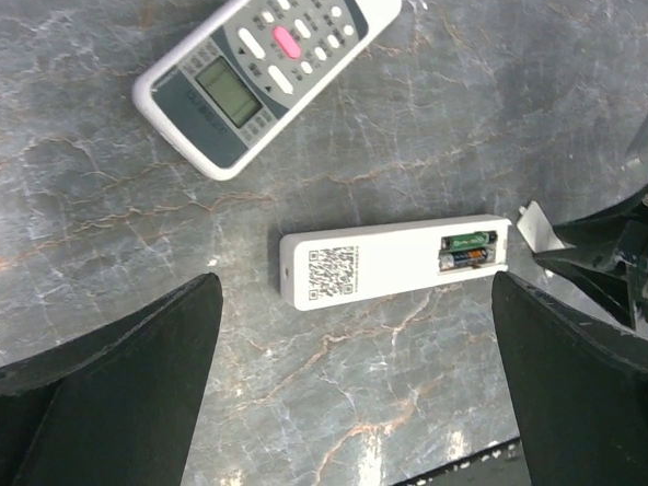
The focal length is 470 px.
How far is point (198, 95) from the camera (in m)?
0.193
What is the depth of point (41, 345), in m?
0.193
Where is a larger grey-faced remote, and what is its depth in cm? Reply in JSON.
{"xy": [267, 65], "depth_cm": 20.6}
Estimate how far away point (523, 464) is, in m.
0.386
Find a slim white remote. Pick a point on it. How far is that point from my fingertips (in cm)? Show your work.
Where the fingertips would meet: pixel (354, 284), depth ≈ 14.9 cm
Slim white remote: pixel (370, 273), depth ≈ 24.8 cm
Ahead = object depth - fingertip depth = 24.8 - 14.9 = 9.9 cm
Right of the fingertips ≈ 0.7 cm
Down from the fingertips ≈ 0.7 cm
Straight-line distance = √(ahead² + right² + down²) = √(9.9² + 0.7² + 0.7²) = 9.9 cm
